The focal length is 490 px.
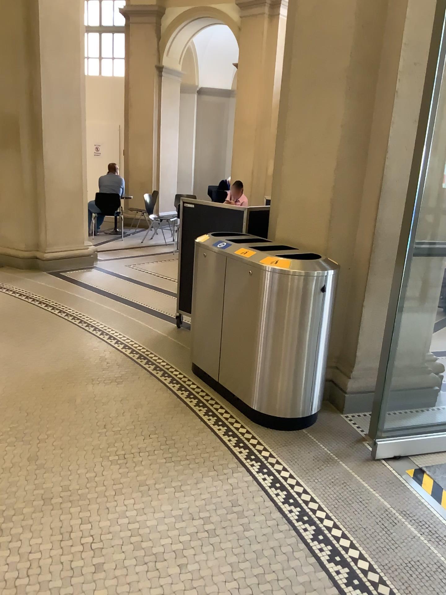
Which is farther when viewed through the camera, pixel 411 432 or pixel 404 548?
pixel 411 432

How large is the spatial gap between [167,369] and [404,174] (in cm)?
210

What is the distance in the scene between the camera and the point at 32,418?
2887 millimetres

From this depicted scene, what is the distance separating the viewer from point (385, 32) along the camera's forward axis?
282 cm

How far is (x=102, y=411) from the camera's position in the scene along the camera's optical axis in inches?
119

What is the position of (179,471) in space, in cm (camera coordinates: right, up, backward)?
(-23, -89, -250)

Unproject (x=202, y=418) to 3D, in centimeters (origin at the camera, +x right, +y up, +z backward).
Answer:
(-13, -75, -301)

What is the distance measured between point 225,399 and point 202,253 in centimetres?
98

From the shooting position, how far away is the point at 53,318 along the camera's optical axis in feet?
15.1

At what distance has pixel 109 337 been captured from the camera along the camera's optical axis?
13.9 ft

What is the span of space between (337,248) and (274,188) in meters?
0.71

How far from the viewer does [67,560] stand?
1.93 m

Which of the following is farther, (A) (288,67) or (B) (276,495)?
(A) (288,67)

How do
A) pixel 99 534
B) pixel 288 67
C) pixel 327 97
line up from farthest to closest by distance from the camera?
pixel 288 67
pixel 327 97
pixel 99 534

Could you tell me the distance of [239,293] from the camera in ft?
9.72

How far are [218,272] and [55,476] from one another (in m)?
1.48

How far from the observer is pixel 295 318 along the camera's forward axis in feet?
8.91

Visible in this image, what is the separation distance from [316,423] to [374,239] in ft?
3.85

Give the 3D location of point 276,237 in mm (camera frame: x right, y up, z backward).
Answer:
(378, 422, -3564)

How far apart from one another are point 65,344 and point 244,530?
2.42 meters

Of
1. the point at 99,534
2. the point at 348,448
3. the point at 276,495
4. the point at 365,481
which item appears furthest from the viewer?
the point at 348,448

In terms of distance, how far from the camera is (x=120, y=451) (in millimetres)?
2635

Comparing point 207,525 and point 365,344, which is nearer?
point 207,525
